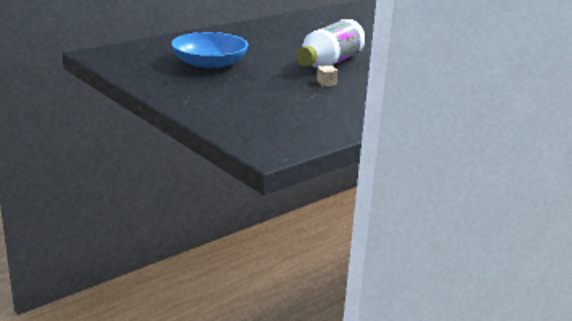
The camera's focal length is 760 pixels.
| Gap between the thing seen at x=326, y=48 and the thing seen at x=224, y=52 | 8.0cm |
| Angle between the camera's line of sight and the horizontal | 26° |
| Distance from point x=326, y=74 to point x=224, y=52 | 20.1cm |
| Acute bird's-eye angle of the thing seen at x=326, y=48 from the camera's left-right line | 56° |
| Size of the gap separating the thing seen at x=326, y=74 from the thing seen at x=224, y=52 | 12.1cm |
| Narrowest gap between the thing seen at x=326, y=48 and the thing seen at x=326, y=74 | 1.7cm |
